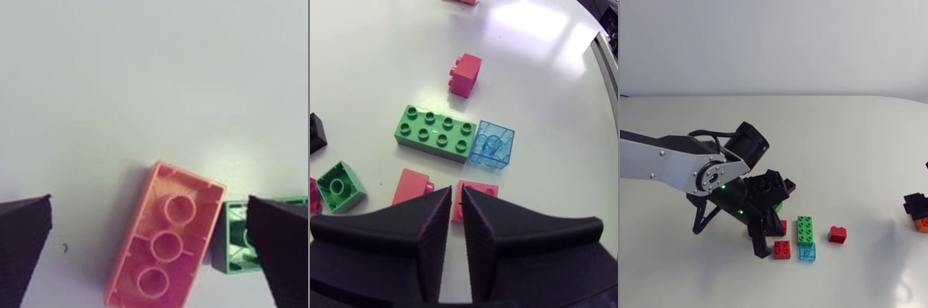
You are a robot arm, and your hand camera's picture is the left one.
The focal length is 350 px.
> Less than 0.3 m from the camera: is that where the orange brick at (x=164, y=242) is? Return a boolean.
true
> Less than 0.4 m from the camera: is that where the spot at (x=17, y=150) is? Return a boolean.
true
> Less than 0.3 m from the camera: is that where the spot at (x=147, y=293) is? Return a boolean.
true
